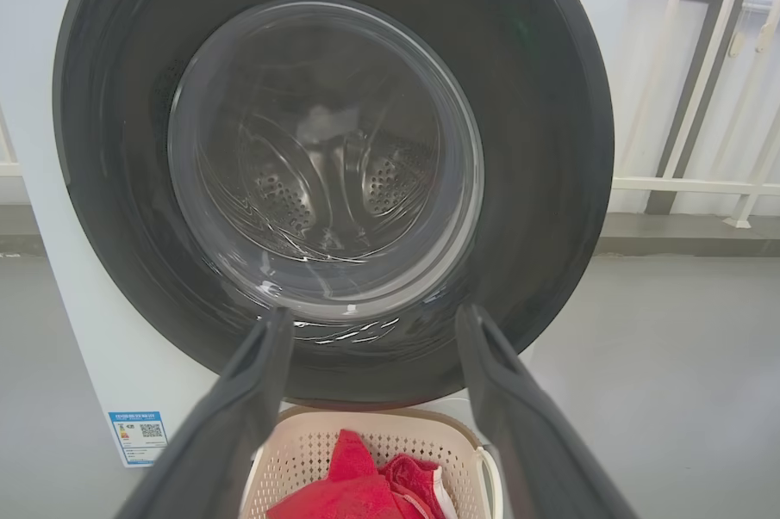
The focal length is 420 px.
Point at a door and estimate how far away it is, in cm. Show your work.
Location: (555, 165)
Edges: (65, 178), (611, 178)
Size in pixels = 611 - 65 = 546 px
Physical size ≈ 45.7 cm
Distance from the camera = focal length × physical size / size in pixels = 420 × 45.7 / 546 = 35.2 cm
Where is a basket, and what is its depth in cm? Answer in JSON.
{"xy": [306, 420], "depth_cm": 55.6}
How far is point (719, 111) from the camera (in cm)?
134.2
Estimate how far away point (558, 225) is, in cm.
34.2
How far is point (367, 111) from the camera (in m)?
0.419
